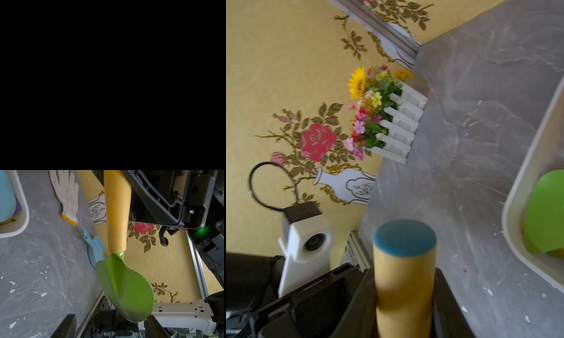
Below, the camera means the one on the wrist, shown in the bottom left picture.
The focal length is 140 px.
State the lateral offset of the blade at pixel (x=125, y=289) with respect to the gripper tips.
right: 1.8 centimetres
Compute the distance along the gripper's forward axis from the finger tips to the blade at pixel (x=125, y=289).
4.3 centimetres
